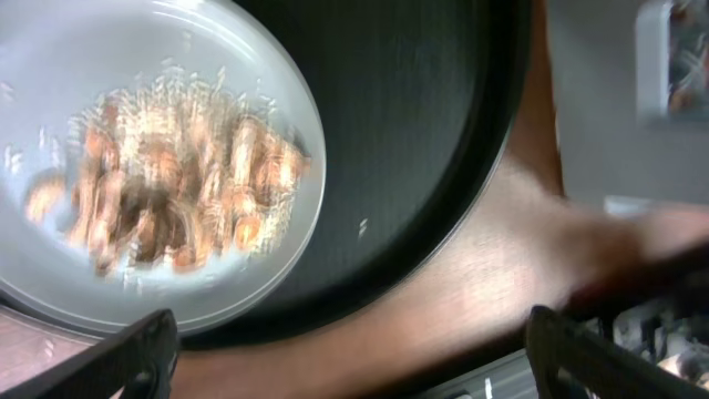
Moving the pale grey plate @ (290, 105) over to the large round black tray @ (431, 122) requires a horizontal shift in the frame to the right.
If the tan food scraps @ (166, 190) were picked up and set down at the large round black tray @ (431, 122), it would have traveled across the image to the right.
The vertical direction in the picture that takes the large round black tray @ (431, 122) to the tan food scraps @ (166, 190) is down.
